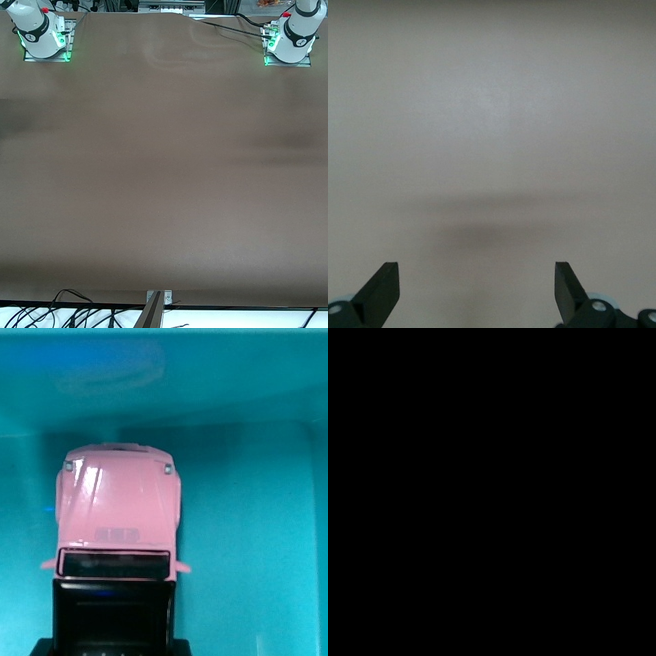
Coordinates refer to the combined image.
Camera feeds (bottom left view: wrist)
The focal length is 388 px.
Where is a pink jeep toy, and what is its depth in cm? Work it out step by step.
Position in the image: (117, 518)
Endpoints: (56, 510), (179, 512)
Apparent span = sqrt((179 - 56)^2 + (512 - 510)^2) = 123 px
Actual span ≈ 5.0 cm
Distance = focal length * actual span / apparent span = 388 * 5.0 / 123 = 15.8 cm
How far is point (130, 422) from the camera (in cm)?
18.6
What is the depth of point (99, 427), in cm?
18.8
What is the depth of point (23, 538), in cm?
18.8
